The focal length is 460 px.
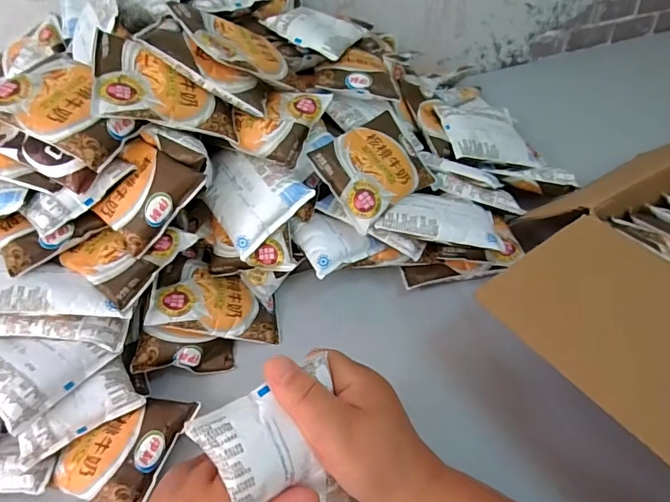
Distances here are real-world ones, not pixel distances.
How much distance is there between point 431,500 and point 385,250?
27.0cm

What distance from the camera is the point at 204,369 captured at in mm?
450

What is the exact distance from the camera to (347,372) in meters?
0.30

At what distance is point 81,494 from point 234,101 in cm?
35.6

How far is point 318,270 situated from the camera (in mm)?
465

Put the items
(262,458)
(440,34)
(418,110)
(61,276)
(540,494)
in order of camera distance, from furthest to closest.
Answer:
(440,34)
(418,110)
(61,276)
(540,494)
(262,458)

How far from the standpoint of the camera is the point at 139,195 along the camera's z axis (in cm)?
40.7

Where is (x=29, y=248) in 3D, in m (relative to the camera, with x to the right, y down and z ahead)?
(-0.264, -0.002, 0.399)

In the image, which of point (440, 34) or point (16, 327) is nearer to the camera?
point (16, 327)

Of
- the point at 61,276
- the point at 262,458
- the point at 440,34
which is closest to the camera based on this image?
the point at 262,458

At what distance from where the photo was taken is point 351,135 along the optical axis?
48.6 cm

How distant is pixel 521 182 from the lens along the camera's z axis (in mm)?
573

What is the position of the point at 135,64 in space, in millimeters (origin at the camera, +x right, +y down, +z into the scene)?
(-180, -168, 416)

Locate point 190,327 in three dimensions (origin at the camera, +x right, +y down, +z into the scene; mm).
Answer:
(-136, 72, 437)

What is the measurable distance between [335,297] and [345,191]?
0.12 metres

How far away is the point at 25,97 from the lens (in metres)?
0.39

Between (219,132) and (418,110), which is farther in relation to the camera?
(418,110)

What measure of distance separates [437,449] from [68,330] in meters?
0.34

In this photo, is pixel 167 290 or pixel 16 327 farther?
pixel 167 290

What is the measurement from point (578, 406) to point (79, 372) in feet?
1.32

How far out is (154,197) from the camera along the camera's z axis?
40.5cm

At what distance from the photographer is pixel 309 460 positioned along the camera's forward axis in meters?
0.28

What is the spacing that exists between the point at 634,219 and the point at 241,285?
0.40 m
